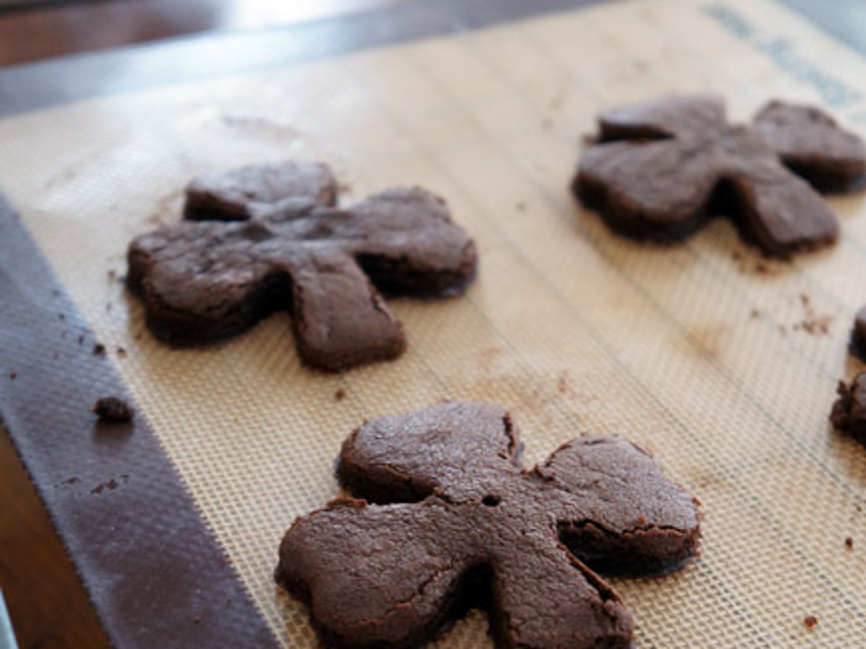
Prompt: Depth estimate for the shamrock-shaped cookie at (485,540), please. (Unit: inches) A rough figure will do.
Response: 13in

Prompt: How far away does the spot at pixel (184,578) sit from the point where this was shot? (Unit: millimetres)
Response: 345mm

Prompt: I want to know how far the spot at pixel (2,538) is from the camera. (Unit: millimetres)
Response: 437mm

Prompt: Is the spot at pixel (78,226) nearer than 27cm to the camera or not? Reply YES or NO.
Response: NO

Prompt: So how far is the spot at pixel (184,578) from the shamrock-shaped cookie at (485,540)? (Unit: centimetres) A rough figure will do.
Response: 5cm

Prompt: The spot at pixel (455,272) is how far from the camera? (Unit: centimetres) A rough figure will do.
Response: 41cm

